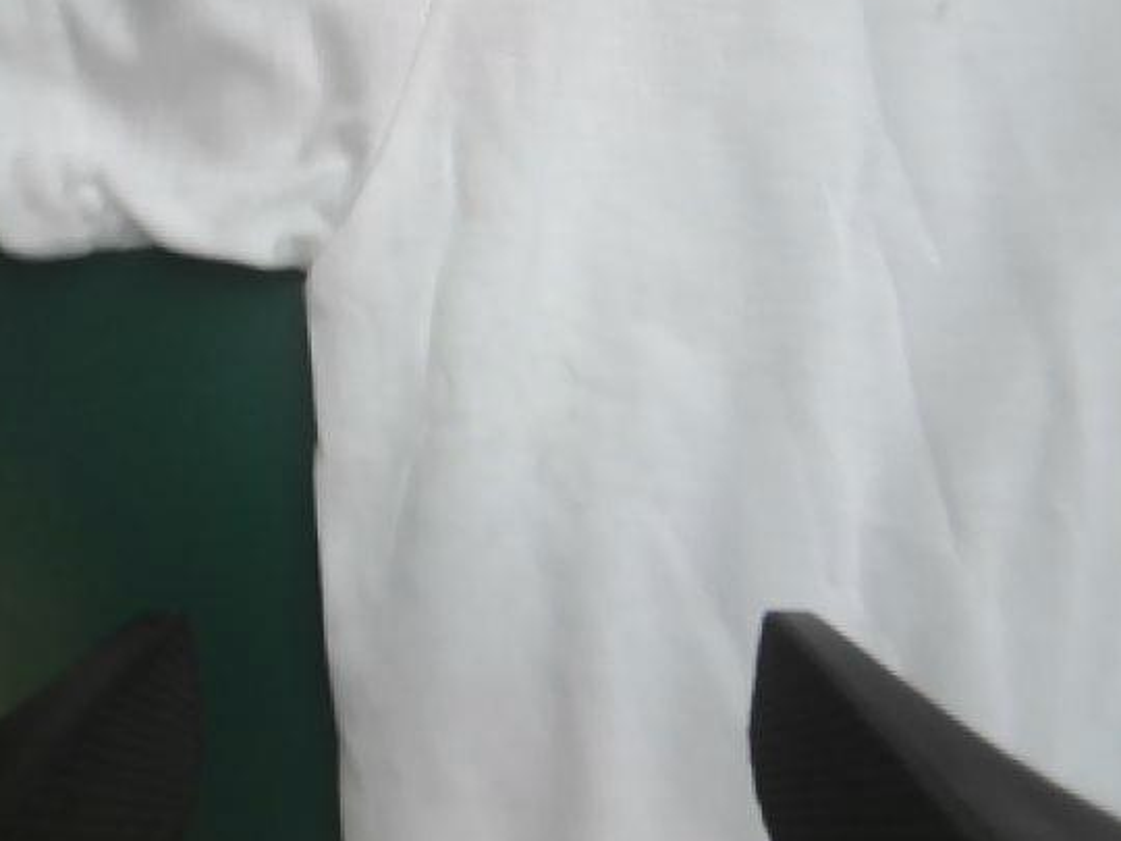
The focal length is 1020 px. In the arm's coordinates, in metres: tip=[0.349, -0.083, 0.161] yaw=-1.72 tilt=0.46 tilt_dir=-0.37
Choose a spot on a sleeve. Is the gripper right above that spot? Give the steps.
Sleeve: at (198, 111)
Where the gripper would land: (441, 617)
Error right in the image: about -0.044 m
Error up in the image: about 0.098 m
Image right, in the arm's axes = (cos(yaw), sin(yaw)) = (cos(-1.72), sin(-1.72)) = (-0.149, -0.989)
Image up, in the arm's axes = (-sin(yaw), cos(yaw)) = (0.989, -0.149)
Move = error right * image right + error up * image up = -0.044 * (-0.149, -0.989) + 0.098 * (0.989, -0.149) = (0.103, 0.029) m
Goal = tip + move = (0.349, -0.083) + (0.103, 0.029) = (0.452, -0.054) m
Distance to move = sqrt(0.103^2 + 0.029^2) = 0.107 m
Lined up (within 0.02 m)? 0.107 >= 0.02, so no
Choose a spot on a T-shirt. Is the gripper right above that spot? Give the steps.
T-shirt: at (727, 279)
Where the gripper would land: (441, 617)
Error right in the image: about 0.060 m
Error up in the image: about 0.065 m
Image right, in the arm's axes = (cos(yaw), sin(yaw)) = (cos(-1.72), sin(-1.72)) = (-0.149, -0.989)
Image up, in the arm's axes = (-sin(yaw), cos(yaw)) = (0.989, -0.149)
Move = error right * image right + error up * image up = 0.060 * (-0.149, -0.989) + 0.065 * (0.989, -0.149) = (0.055, -0.069) m
Goal = tip + move = (0.349, -0.083) + (0.055, -0.069) = (0.404, -0.152) m
Distance to move = sqrt(0.055^2 + (-0.069)^2) = 0.088 m
Lined up (within 0.02 m)? 0.088 >= 0.02, so no
